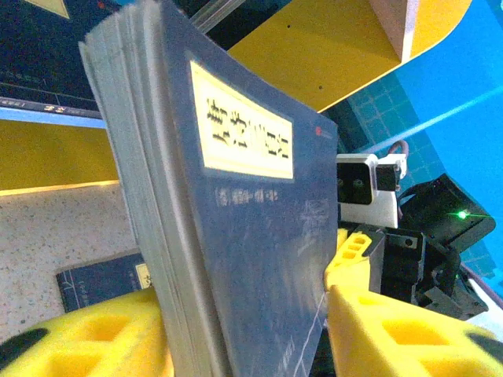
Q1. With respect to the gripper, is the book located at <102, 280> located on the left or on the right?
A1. left

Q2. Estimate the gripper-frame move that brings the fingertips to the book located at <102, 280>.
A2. 17 cm left / 17 cm down / 18 cm forward

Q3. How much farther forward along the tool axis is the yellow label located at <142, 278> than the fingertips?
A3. 21 cm

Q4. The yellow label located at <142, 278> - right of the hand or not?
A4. nope

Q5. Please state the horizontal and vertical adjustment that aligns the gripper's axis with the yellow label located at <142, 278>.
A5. 14 cm left / 20 cm down

